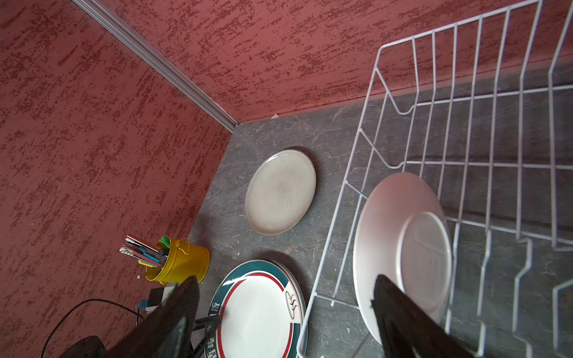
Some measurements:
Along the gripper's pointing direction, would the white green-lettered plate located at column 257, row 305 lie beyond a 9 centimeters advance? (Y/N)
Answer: Y
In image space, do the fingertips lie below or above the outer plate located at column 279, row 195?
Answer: below
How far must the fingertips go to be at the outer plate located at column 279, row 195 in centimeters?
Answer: about 39.3 centimeters
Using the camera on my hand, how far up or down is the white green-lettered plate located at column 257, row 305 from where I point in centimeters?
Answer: down: 30.6 centimeters
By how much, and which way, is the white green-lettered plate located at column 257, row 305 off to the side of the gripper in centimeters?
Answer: left: 5.3 centimeters
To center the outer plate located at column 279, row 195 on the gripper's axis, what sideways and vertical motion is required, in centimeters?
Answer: left: 1.3 centimeters, then down: 17.1 centimeters
